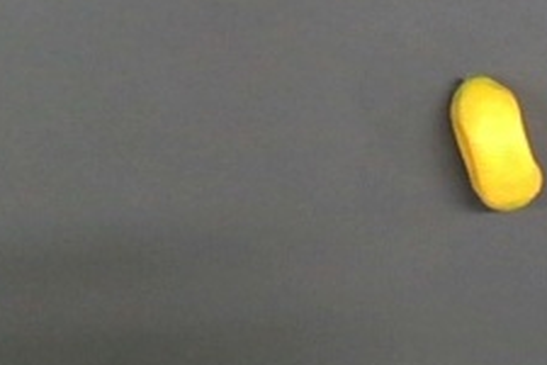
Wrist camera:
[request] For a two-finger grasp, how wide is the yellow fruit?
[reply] 3.9 centimeters
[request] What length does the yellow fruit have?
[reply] 8.5 centimeters
